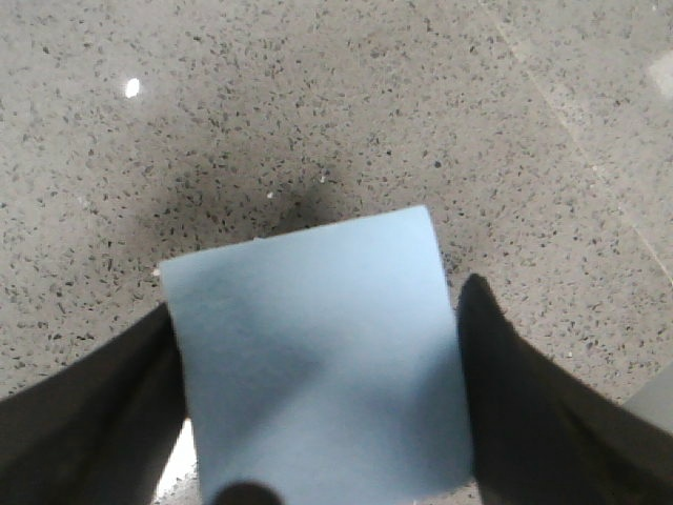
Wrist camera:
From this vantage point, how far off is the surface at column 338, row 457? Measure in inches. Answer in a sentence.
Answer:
The z-distance from the camera to the surface at column 338, row 457 is 4.1 inches.
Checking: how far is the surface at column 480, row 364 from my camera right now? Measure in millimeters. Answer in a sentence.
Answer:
The distance from the camera to the surface at column 480, row 364 is 101 millimeters.
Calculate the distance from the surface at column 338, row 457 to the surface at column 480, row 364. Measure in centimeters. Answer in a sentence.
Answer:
The surface at column 338, row 457 and the surface at column 480, row 364 sit about 3.4 centimeters from each other.
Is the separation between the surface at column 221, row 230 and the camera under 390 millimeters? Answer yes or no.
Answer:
yes
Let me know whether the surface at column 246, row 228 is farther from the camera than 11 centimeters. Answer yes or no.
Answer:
yes
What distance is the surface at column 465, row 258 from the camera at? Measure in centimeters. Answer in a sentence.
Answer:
The camera sees the surface at column 465, row 258 at a depth of 23.6 centimeters.
